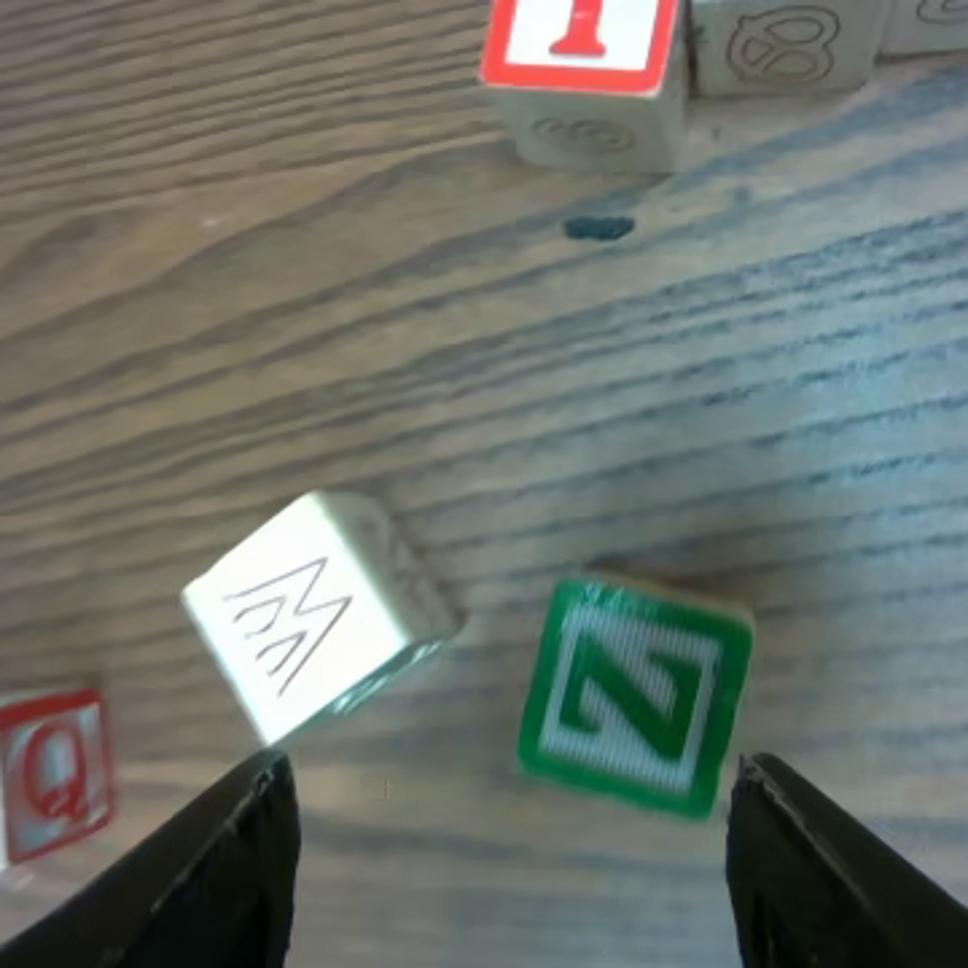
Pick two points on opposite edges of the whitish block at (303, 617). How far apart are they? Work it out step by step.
True size ≈ 3.8 cm
Edges: (224, 673), (407, 546)
Size in the image = √((407 - 224)² + (673 - 546)²) = 223 px
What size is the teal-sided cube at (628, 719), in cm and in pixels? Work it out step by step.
True size ≈ 3.0 cm
Edges: (610, 791), (661, 590)
Size in the image = √((661 - 610)² + (791 - 590)²) = 207 px
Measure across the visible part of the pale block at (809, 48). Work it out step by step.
True size ≈ 3.0 cm
Edges: (695, 48), (877, 48)
Size in the image = 877 - 695 = 182 px
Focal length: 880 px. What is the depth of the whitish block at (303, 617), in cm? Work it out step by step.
Depth = focal length · true size / size in the image = 880 · 3.8 / 223 = 15.0 cm
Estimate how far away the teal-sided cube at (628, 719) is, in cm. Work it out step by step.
Depth = focal length · true size / size in the image = 880 · 3.0 / 207 = 12.8 cm
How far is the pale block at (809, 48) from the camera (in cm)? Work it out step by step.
Depth = focal length · true size / size in the image = 880 · 3.0 / 182 = 14.5 cm
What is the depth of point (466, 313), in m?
0.170
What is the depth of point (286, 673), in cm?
14.1
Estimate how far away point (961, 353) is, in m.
0.147
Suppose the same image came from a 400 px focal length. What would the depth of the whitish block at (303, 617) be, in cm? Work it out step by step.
Depth = focal length · true size / size in the image = 400 · 3.8 / 223 = 6.8 cm
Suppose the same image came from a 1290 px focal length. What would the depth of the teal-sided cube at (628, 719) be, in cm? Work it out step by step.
Depth = focal length · true size / size in the image = 1290 · 3.0 / 207 = 18.7 cm
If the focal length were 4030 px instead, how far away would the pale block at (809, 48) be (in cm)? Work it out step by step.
Depth = focal length · true size / size in the image = 4030 · 3.0 / 182 = 66.4 cm
